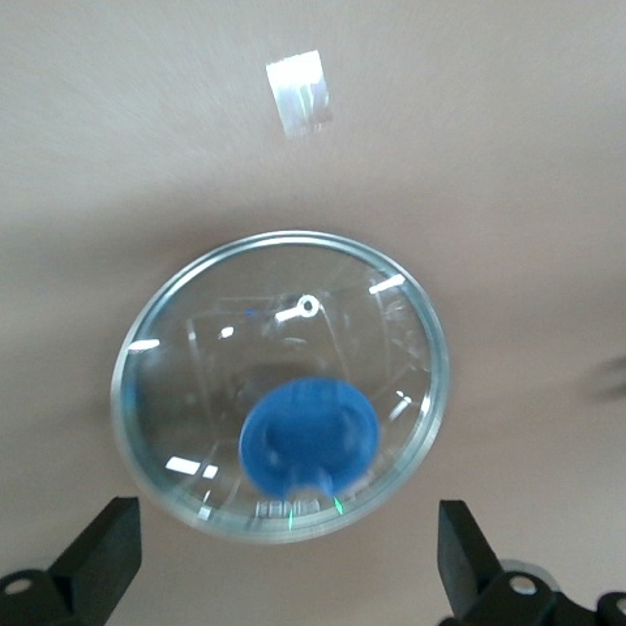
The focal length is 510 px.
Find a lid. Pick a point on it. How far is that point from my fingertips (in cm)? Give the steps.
Where the fingertips would meet: at (291, 509), depth ~ 16.4 cm
Lid: at (283, 372), depth ~ 26.6 cm
Ahead = object depth - fingertip depth = 26.6 - 16.4 = 10.2 cm
Right of the fingertips ~ -1.1 cm
Down from the fingertips ~ -3.4 cm
Total distance = sqrt(ahead**2 + right**2 + down**2) = sqrt(10.2**2 + (-1.1)**2 + (-3.4)**2) = 10.8 cm
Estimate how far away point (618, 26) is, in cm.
25.3
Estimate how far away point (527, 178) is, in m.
0.27
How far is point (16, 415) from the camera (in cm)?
24.0
